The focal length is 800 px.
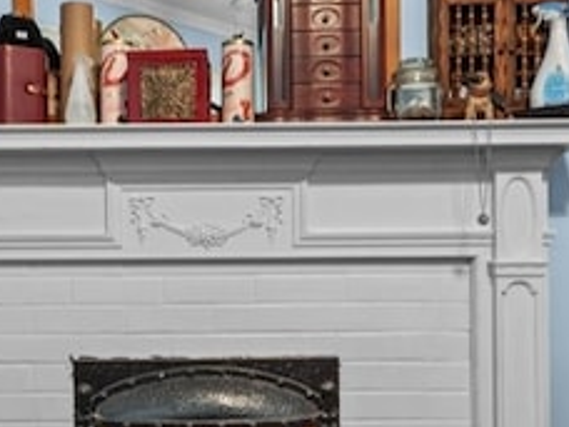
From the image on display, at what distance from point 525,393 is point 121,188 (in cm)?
109

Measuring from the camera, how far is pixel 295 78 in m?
1.97

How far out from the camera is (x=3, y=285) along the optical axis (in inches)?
75.9

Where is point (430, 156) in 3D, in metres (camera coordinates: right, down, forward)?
(0.34, -0.13, 2.00)

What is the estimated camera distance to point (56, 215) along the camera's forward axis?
6.34 feet

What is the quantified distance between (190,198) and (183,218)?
52 mm

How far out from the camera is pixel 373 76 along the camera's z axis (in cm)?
200

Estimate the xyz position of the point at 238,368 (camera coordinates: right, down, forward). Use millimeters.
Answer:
(-118, 383, 1951)

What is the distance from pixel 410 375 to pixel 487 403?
19cm

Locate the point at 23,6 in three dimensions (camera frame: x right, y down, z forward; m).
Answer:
(-0.69, -0.54, 2.09)

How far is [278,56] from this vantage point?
77.7 inches

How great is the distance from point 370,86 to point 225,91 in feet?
1.14

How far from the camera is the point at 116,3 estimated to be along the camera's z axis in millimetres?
2092

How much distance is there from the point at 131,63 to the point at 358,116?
1.84ft

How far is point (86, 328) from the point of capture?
76.4 inches

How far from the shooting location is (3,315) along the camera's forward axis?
6.31 ft

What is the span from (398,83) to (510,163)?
0.33 metres

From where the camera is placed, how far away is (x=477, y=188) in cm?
201
